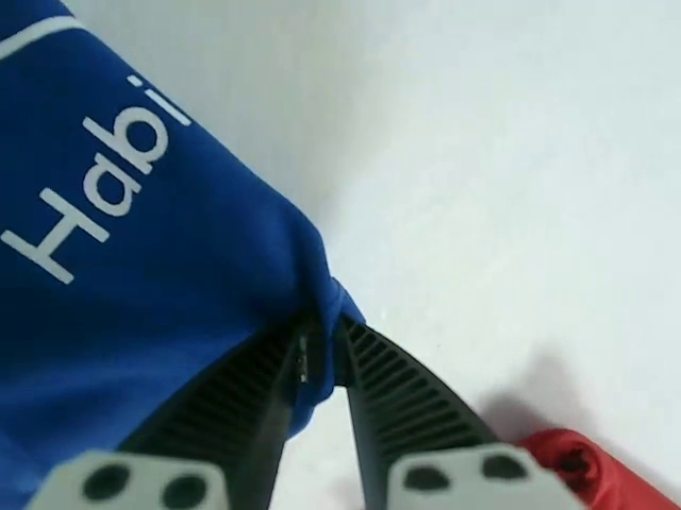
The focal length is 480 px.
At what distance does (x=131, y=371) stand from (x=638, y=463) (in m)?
0.207

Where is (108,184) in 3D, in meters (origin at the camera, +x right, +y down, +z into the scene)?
(-0.068, -0.020, 0.136)

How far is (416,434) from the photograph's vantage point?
86 millimetres

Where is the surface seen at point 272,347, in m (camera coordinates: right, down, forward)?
(-0.019, 0.022, 0.114)

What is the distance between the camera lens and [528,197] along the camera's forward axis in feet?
0.546

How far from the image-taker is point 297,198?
157 mm

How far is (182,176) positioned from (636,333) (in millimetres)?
175

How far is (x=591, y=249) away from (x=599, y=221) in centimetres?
1.0

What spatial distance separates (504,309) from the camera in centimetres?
17.8

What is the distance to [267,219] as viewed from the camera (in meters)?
0.141

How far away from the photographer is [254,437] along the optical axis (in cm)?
8.6

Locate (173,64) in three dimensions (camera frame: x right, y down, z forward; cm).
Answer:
(-5.2, -5.6, 14.2)

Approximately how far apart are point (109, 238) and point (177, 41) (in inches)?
2.38

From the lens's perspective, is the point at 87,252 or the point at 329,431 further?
the point at 329,431

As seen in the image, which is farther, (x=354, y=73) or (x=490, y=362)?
(x=490, y=362)

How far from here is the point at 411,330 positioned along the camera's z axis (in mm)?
175

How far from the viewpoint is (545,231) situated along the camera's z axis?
0.560 feet

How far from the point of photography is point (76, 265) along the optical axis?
139 mm

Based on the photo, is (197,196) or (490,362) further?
(490,362)

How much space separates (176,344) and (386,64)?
108 mm

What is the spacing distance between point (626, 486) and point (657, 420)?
3.1 centimetres
